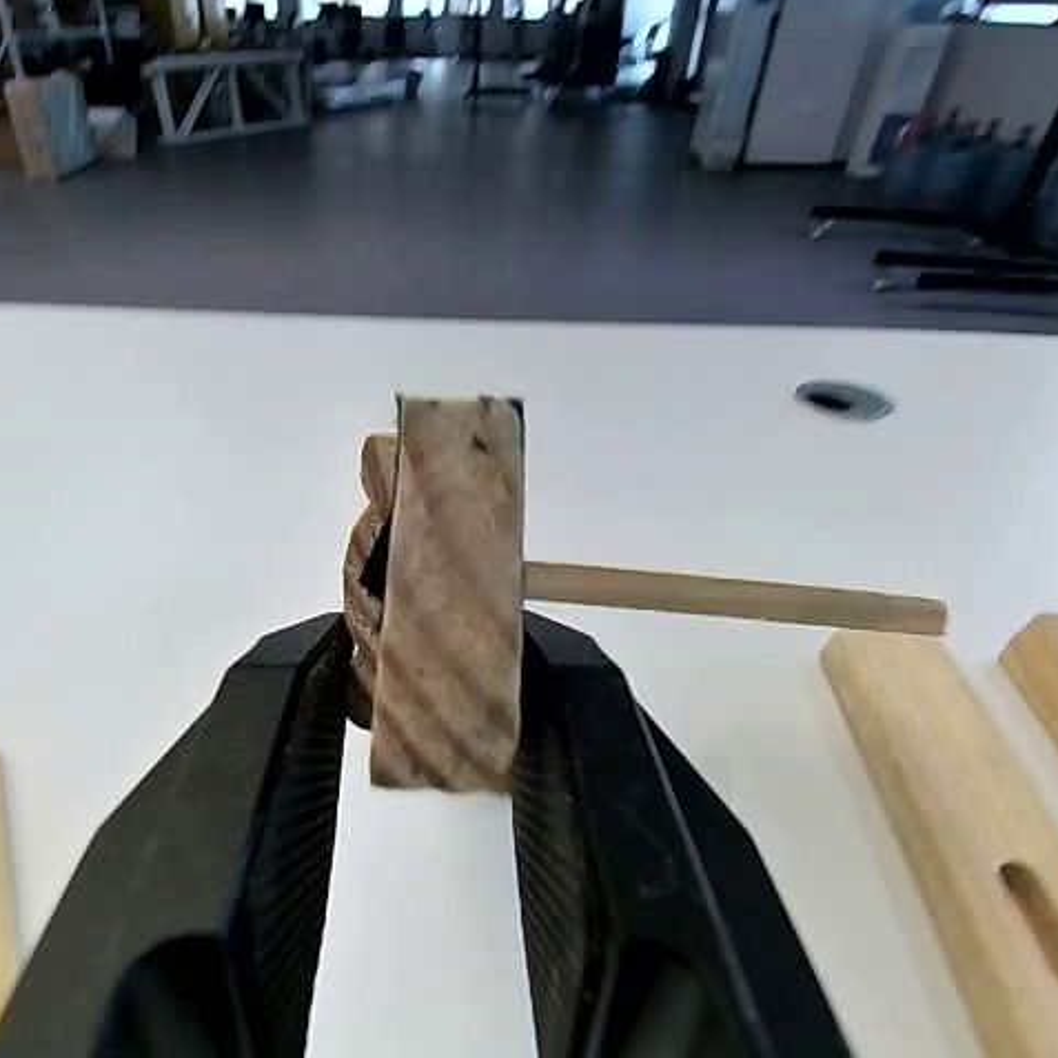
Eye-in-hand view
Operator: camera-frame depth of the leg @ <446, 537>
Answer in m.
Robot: 0.077m
